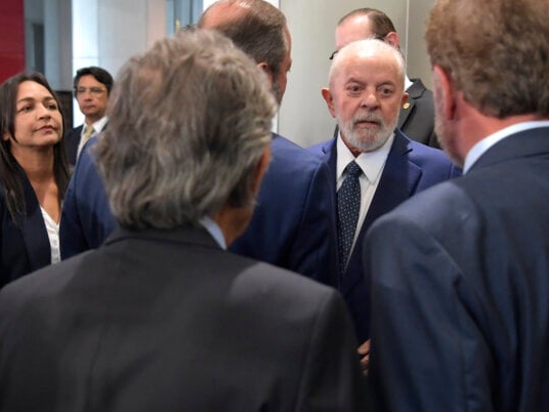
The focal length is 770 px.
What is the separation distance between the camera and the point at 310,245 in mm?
1883

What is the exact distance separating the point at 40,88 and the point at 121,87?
8.35ft

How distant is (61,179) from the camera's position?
350 centimetres

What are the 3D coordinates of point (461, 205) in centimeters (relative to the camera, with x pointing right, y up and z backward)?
(30, 0, -121)

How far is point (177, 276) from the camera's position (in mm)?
1102

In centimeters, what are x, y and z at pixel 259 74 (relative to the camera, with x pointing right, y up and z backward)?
(-2, 21, -124)

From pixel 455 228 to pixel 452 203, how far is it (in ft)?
0.15

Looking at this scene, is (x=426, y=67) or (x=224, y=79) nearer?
(x=224, y=79)

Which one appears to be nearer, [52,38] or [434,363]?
[434,363]

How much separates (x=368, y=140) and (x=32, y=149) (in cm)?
155

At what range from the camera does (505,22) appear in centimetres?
122

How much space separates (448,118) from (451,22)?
0.17m

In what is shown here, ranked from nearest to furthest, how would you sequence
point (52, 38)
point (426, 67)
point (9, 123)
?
point (9, 123) → point (426, 67) → point (52, 38)

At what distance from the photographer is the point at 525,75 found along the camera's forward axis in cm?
123

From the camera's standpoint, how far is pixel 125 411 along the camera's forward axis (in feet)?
3.53

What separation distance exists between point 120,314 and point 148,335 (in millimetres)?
56

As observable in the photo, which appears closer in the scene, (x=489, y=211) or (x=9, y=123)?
(x=489, y=211)

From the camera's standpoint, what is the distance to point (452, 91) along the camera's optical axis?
1303 mm

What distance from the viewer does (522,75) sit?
1.23 m

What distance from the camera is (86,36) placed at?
11.7 metres

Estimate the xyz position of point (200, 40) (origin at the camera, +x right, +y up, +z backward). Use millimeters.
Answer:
(-118, 263, -1223)

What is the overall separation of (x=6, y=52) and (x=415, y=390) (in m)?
12.9

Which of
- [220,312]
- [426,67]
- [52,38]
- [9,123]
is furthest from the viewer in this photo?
[52,38]
